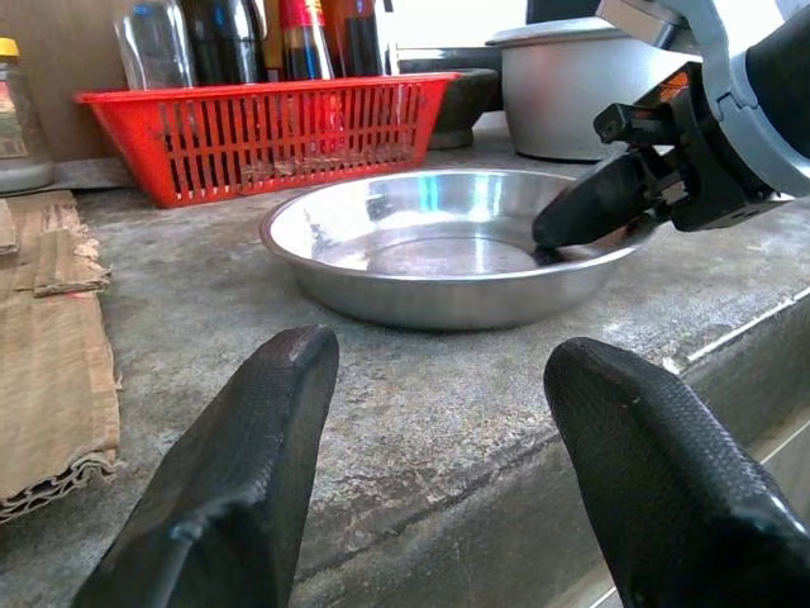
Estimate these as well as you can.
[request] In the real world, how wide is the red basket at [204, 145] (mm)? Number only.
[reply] 84
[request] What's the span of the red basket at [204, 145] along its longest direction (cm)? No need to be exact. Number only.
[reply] 26
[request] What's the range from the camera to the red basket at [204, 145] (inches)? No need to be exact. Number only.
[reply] 15
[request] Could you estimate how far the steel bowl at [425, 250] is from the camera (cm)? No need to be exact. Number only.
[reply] 27
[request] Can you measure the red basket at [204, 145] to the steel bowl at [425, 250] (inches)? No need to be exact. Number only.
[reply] 8
